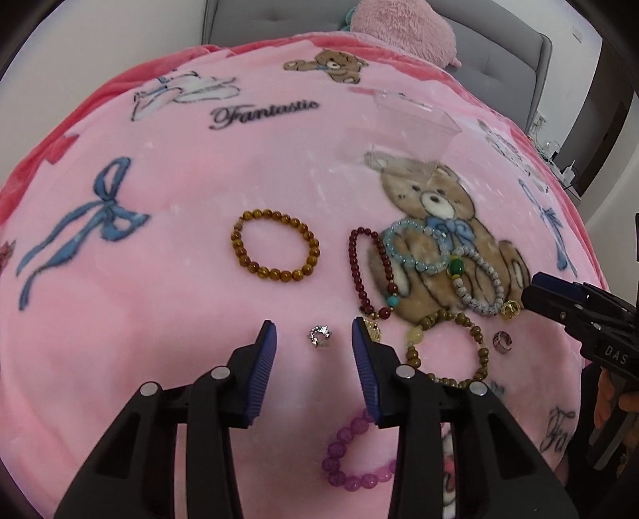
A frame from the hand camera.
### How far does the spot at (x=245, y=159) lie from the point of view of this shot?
around 22.6 centimetres

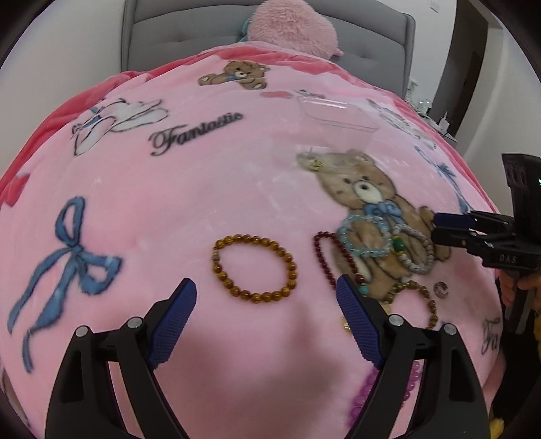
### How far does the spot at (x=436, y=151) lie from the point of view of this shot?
around 40.0 centimetres

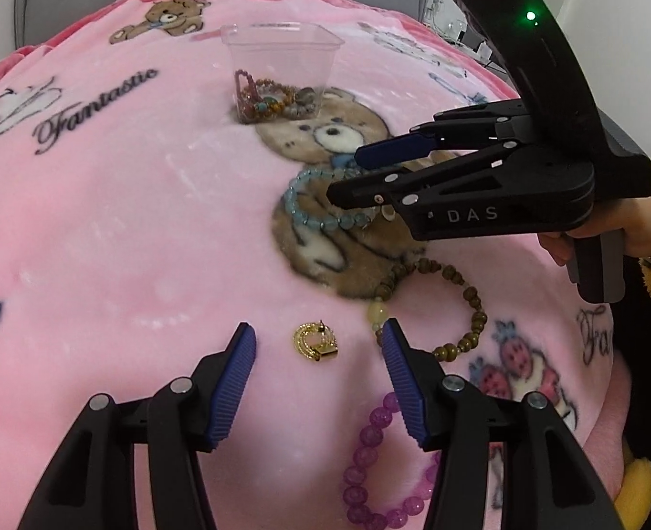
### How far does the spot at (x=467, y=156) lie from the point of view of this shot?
around 11.5 centimetres

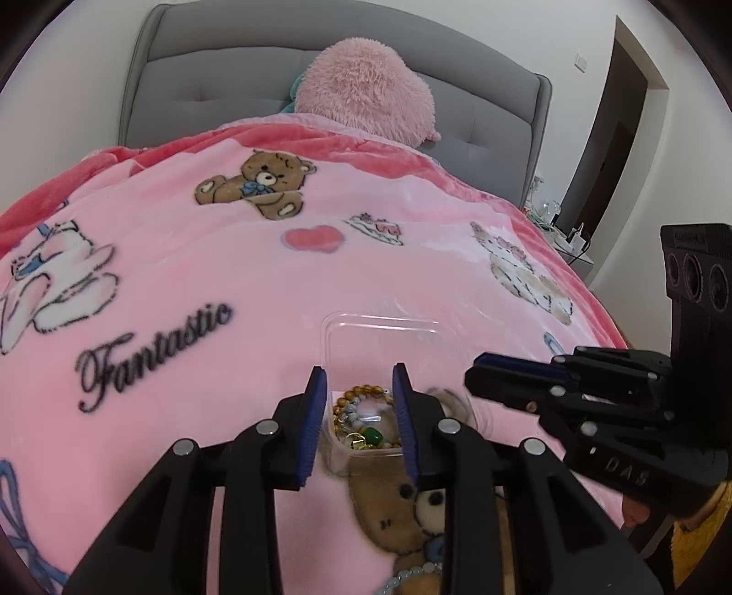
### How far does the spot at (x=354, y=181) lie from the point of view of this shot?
around 49.3 centimetres

